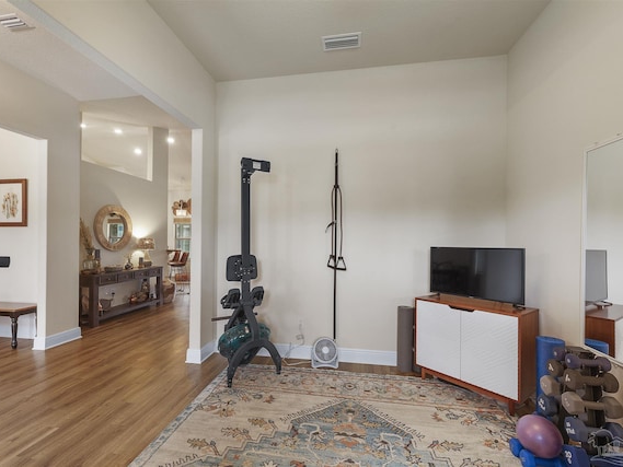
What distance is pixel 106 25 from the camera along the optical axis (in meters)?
1.89

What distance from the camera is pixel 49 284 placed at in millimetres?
3477

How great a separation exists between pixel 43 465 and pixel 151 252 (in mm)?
4986

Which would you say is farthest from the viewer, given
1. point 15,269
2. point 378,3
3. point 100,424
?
point 15,269

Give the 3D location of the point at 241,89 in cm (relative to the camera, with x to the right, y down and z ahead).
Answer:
(-81, -166, 346)

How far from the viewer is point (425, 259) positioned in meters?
3.15

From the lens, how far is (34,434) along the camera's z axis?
1888 mm

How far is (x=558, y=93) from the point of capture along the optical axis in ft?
7.58

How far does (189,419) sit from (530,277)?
9.58 ft

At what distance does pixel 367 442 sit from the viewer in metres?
1.93

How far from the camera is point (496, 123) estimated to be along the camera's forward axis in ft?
10.1

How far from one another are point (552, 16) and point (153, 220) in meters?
6.42

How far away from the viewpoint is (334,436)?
1.97 meters

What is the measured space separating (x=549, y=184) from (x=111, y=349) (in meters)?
4.61

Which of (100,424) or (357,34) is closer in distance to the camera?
(100,424)

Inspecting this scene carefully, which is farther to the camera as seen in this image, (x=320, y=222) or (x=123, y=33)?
(x=320, y=222)

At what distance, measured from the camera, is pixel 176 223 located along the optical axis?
11.0 m

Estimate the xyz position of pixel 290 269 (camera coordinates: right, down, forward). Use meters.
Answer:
(-0.24, 0.40, 3.36)

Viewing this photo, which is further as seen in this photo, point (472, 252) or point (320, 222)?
point (320, 222)

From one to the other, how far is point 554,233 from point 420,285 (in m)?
1.20

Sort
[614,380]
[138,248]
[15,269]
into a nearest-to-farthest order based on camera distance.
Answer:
[614,380] < [15,269] < [138,248]

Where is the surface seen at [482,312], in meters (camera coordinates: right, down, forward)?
(1.32, 0.61, 2.42)

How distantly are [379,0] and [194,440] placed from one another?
3.37m
